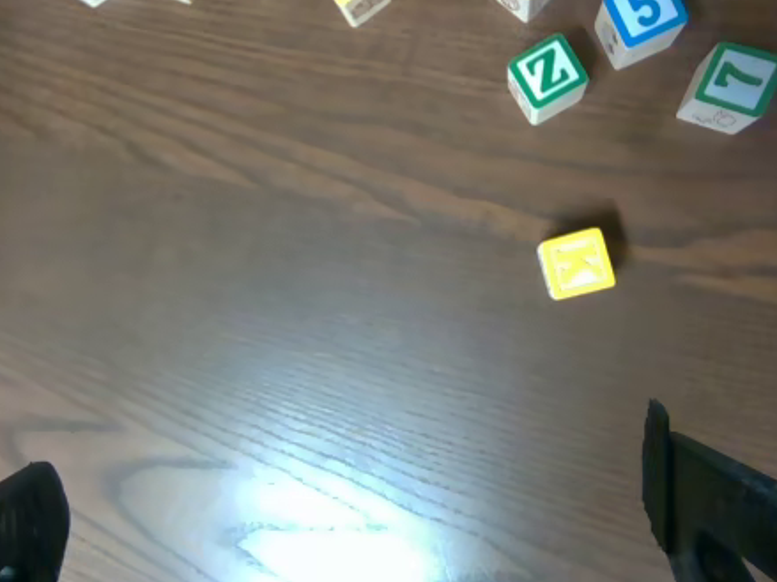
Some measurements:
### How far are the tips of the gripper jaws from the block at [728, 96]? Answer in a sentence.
The separation between the fingertips and the block at [728, 96] measures 11.0 inches.

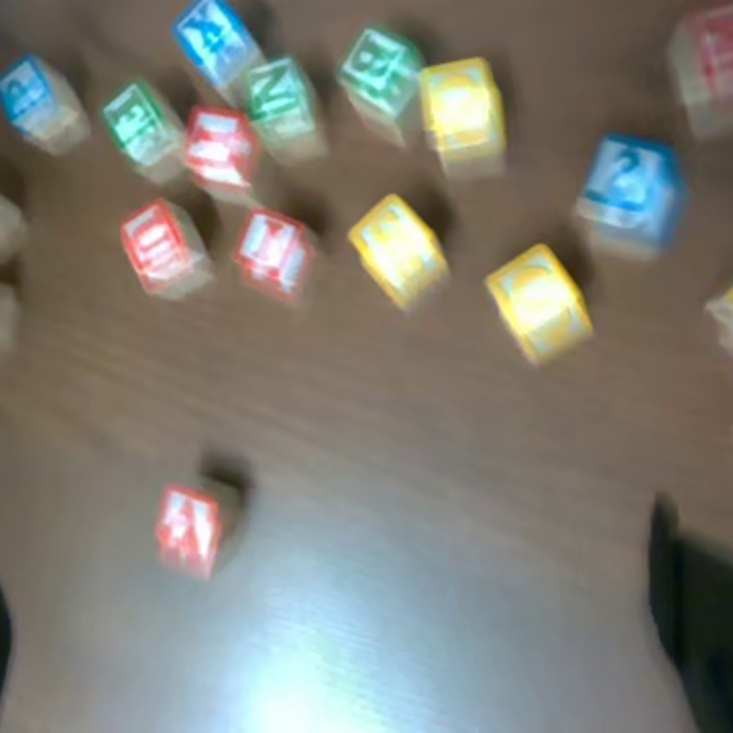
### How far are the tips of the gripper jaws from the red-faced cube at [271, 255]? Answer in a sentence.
The separation between the fingertips and the red-faced cube at [271, 255] measures 9.6 inches.

